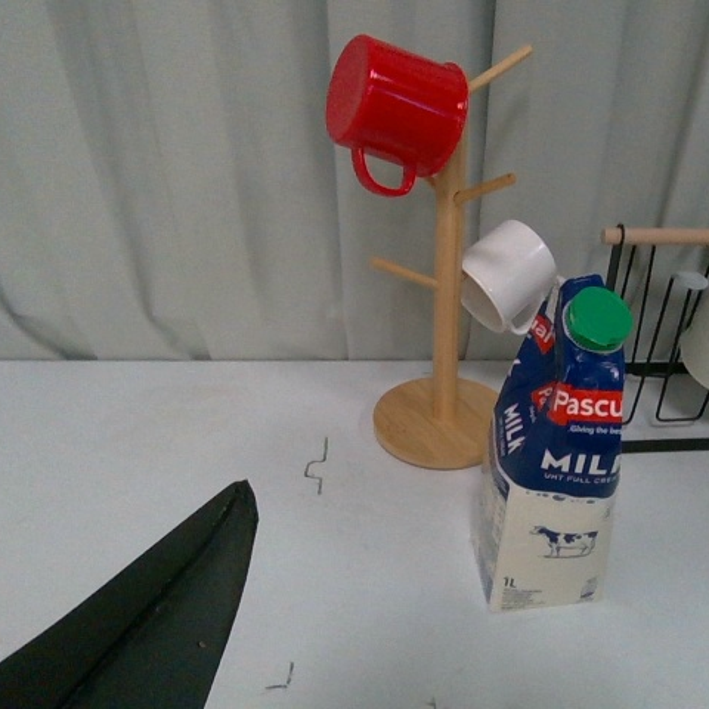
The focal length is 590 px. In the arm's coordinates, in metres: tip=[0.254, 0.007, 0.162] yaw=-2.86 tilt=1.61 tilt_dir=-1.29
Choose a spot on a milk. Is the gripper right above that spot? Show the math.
Milk: pixel (551, 489)
Where the gripper would land: below the image
Gap right in the image ≈ 0.059 m
Gap up in the image ≈ 0.161 m
Image right, in the arm's axes = (cos(yaw), sin(yaw)) = (cos(-2.86), sin(-2.86)) = (-0.961, -0.278)
Image up, in the arm's axes = (-sin(yaw), cos(yaw)) = (0.278, -0.961)
Move = gap right · image right + gap up · image up = 0.059 · (-0.961, -0.278) + 0.161 · (0.278, -0.961) = (-0.012, -0.171) m
Goal = tip + move = (0.254, 0.007) + (-0.012, -0.171) = (0.242, -0.164) m
Length of the move = √((-0.012)² + (-0.171)²) = 0.171 m
Lined up (within 0.02 m)? 0.171 ≥ 0.02, so no
